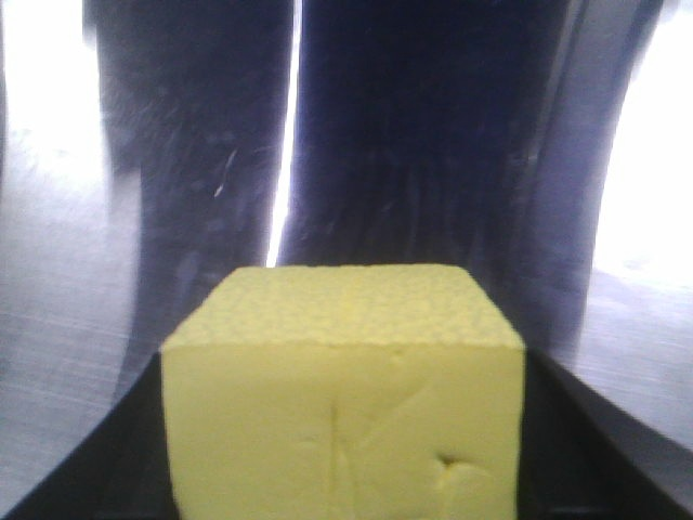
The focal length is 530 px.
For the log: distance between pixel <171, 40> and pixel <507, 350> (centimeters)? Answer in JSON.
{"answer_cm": 23.5}

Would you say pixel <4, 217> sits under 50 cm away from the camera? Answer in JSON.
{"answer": true}

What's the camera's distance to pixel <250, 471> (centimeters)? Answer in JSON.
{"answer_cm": 7.9}

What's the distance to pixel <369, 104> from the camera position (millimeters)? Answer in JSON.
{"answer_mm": 248}

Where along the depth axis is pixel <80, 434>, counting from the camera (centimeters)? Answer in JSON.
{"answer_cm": 23.0}

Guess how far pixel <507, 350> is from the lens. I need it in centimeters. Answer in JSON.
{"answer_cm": 7.6}

